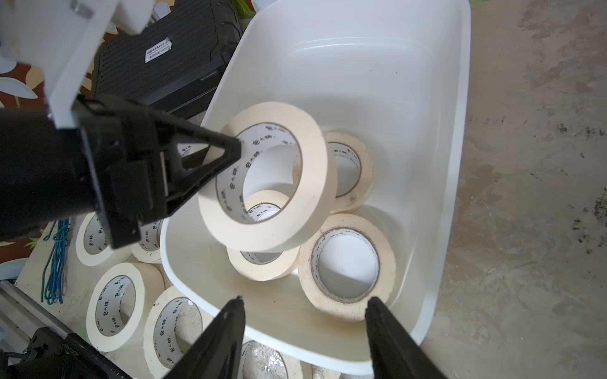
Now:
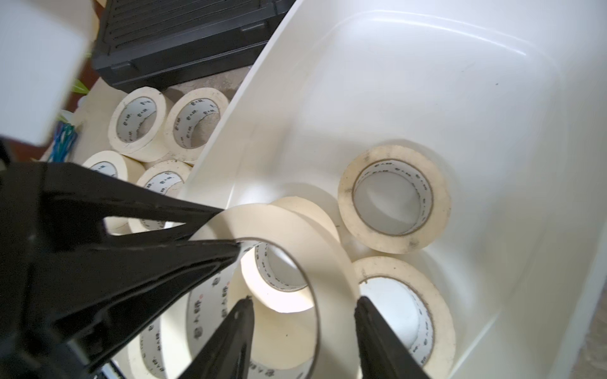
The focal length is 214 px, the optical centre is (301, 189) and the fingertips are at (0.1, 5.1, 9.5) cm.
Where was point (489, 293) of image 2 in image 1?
[416, 220]
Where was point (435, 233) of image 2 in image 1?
[366, 186]
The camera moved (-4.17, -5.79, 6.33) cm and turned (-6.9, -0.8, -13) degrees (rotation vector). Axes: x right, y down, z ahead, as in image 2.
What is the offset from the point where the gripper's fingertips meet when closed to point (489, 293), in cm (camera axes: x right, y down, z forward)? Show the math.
Same point in image 1: (416, 220)
Lens distortion: small
Without the rotation = (416, 220) rotated by (6.9, 0.8, 13) degrees = (411, 219)
Shift in x = 411 − 489 = -78 px
Pixels from centre = 411 − 301 = 110 px
Depth = (focal length × move right − pixels from centre × move ahead) ÷ shift = (214 × (-4.17) − 110 × 6.33) ÷ (-78) = (-892.38 − 696.3) ÷ (-78) = -1588.68 ÷ (-78) = 20.4 cm
Right of the camera ≈ 18.0 cm
Down from the camera ≈ 9.3 cm
Offset = (right, down, depth) − fingertips = (18.0, 9.3, 20.4) − (0.1, 5.1, 9.5) = (17.9, 4.2, 10.9) cm
Between the fingers? no
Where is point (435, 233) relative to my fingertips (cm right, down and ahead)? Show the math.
Same point in image 1: (366, 186)
Lens distortion: small
Without the rotation = (366, 186) rotated by (6.9, 0.8, 13) degrees = (372, 175)
Shift in x = 372 − 435 = -63 px
Pixels from centre = 372 − 301 = 71 px
Depth = (focal length × move right − pixels from centre × move ahead) ÷ shift = (214 × (-4.17) − 71 × 6.33) ÷ (-63) = (-892.38 − 449.43) ÷ (-63) = -1341.81 ÷ (-63) = 21.3 cm
Right of the camera ≈ 13.3 cm
Down from the camera ≈ 4.1 cm
Offset = (right, down, depth) − fingertips = (13.3, 4.1, 21.3) − (0.1, 5.1, 9.5) = (13.2, -1.0, 11.8) cm
Between the fingers? no
